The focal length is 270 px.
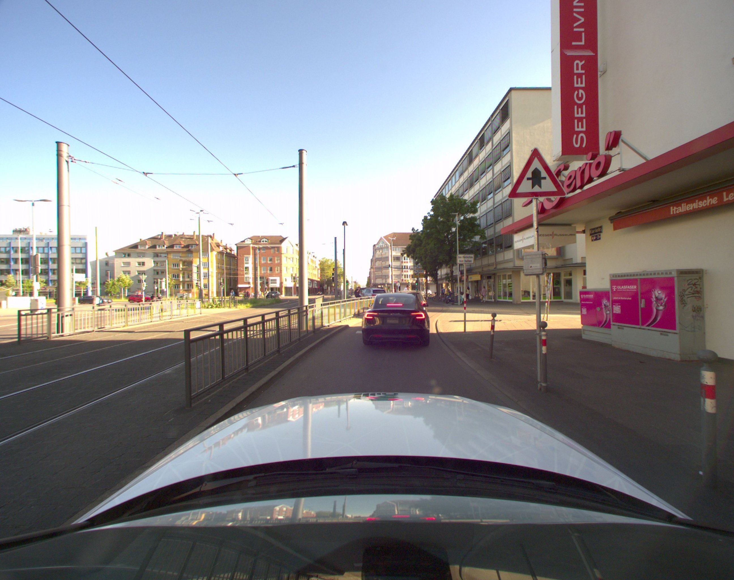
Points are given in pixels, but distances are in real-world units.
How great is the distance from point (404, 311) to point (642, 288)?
507cm

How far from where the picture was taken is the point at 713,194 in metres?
4.71

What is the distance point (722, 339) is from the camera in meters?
4.94

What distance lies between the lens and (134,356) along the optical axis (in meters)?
6.25

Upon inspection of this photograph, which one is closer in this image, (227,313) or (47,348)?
(47,348)

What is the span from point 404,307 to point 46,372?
23.3 ft

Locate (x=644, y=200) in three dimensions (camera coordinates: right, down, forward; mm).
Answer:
(6015, -1912, 6071)

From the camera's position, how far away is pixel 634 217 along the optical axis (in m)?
6.09

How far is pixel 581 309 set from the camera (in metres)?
7.68

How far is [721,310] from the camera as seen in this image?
16.2 ft

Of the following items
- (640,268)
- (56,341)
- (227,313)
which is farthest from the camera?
(227,313)

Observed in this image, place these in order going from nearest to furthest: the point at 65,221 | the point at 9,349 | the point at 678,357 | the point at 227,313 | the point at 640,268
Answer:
the point at 678,357
the point at 640,268
the point at 9,349
the point at 65,221
the point at 227,313

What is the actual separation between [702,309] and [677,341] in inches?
30.1

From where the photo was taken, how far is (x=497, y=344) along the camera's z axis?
7.18 metres

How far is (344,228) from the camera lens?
43.0 ft

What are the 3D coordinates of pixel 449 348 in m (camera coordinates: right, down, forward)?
(2.01, 1.54, 7.11)

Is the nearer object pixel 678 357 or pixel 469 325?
pixel 678 357

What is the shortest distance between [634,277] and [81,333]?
1650 centimetres

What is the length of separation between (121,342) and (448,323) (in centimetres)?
1113

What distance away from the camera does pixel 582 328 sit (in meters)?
7.68

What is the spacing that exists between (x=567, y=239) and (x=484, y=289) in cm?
2207

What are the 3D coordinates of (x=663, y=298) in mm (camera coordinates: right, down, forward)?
(5749, 192, 5425)
